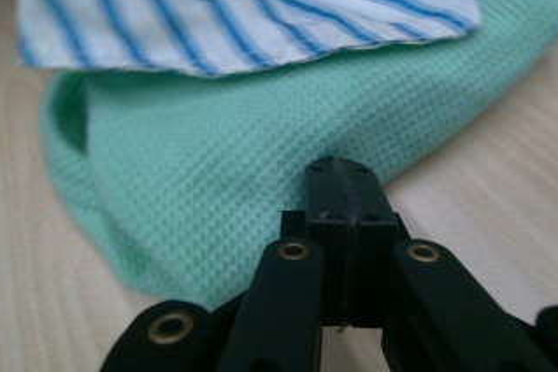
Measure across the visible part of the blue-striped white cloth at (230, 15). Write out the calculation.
Real span ≈ 13.6 cm
Opposite edges: (17, 25), (476, 5)
Span in the image = √((476 − 17)² + (25 − 5)²) = 459 px
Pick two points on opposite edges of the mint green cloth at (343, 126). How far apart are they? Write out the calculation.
Real span ≈ 15.5 cm
Opposite edges: (71, 211), (527, 69)
Span in the image = √((527 − 71)² + (211 − 69)²) = 478 px
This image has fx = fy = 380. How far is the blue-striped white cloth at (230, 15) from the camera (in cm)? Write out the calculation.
Depth = focal length × real span / span in the image = 380 × 13.6 / 459 = 11.3 cm
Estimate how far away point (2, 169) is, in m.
0.14
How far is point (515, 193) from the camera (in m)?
0.12
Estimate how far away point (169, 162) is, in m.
0.10
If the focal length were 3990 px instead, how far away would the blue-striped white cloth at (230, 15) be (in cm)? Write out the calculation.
Depth = focal length × real span / span in the image = 3990 × 13.6 / 459 = 118.2 cm
